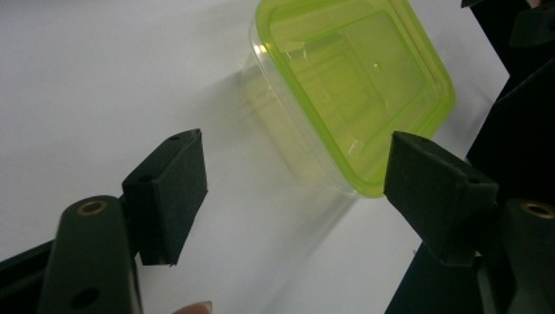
Input: Depth order question: does the point at (279, 178) come after the point at (177, 144) going away from the camera? True or false?
Output: True.
Input: Please identify which of the point at (187, 72) and the point at (131, 144) is nearest the camera. Tell me briefly.
Output: The point at (131, 144).
Input: I need to know if the point at (189, 56) is closer than 67 mm to the camera. True or false?
Output: False.
Input: Estimate depth: the point at (270, 236). Roughly is fine. Answer in a sentence.
Output: Its depth is about 156 mm.
Input: Determine whether the point at (66, 199) is located at a distance greater than 90 mm from the camera. True or false?
Output: True.
